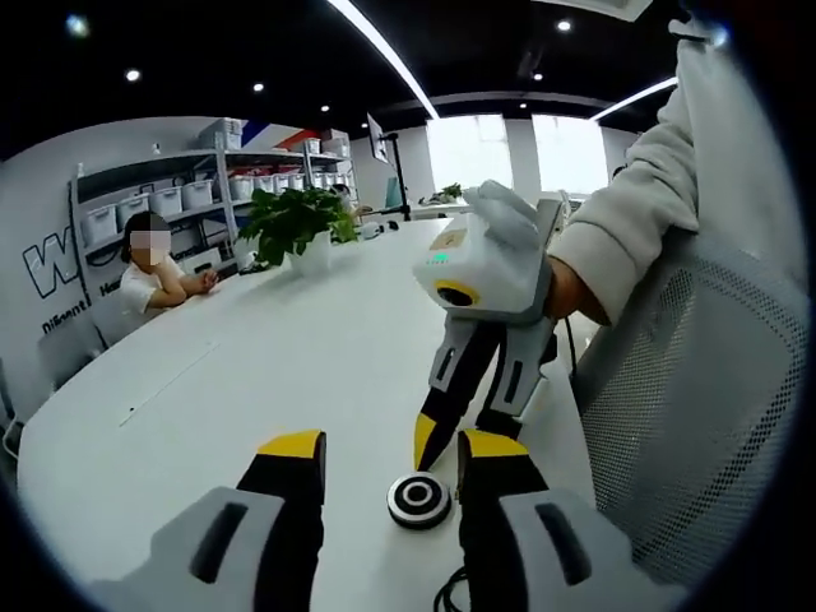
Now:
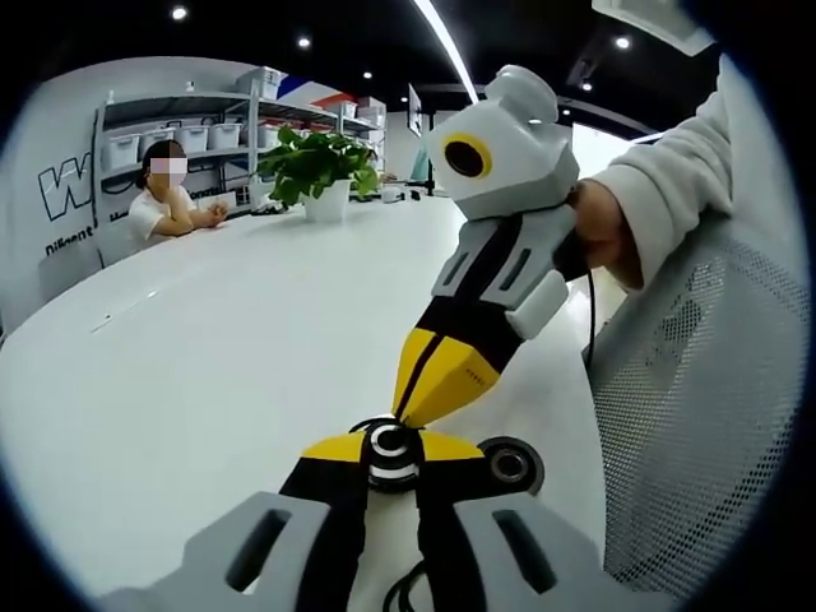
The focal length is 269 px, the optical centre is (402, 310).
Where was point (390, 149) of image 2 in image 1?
[360, 179]
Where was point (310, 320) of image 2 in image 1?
[326, 394]
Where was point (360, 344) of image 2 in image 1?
[374, 411]
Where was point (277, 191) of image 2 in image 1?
[262, 253]
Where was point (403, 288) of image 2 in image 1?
[401, 345]
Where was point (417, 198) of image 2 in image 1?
[395, 227]
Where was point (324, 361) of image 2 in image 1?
[348, 432]
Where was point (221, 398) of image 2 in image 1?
hidden
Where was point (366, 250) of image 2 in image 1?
[359, 305]
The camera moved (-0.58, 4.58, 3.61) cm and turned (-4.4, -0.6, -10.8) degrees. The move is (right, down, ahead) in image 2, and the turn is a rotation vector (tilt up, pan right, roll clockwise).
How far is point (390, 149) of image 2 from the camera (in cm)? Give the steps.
In image 1: (360, 179)
Lens distortion: too large to triangulate
Estimated depth ≈ 498.6 cm
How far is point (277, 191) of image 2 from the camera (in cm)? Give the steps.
In image 1: (262, 253)
Lens distortion: too large to triangulate
Estimated depth ≈ 66.6 cm
